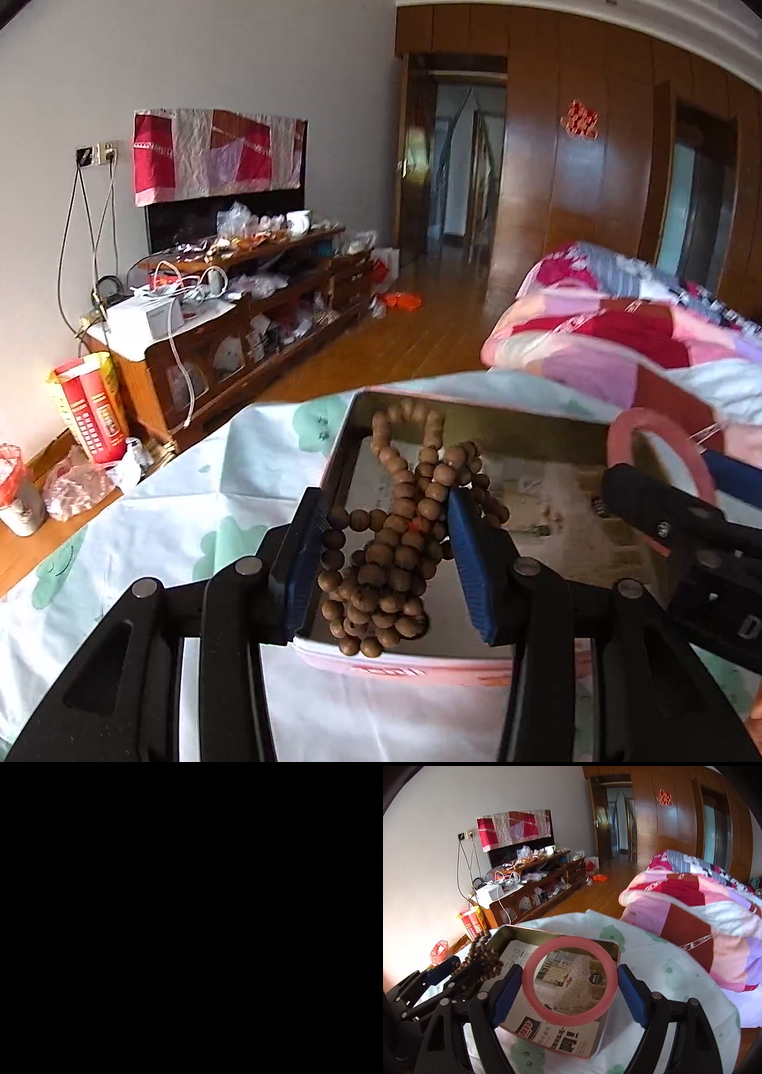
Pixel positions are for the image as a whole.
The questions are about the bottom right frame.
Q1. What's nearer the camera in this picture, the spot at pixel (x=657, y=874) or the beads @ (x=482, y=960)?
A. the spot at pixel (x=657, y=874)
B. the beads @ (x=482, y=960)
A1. B.

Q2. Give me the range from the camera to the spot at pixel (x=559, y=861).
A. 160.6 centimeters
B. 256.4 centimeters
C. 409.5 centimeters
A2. A.

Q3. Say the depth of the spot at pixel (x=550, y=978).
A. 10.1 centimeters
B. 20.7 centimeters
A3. B.

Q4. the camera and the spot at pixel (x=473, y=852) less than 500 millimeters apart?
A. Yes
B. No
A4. B.

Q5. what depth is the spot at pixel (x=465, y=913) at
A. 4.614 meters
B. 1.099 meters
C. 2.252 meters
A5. B.

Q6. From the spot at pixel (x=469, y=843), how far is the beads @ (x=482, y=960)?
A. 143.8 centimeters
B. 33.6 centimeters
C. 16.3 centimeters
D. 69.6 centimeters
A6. A.

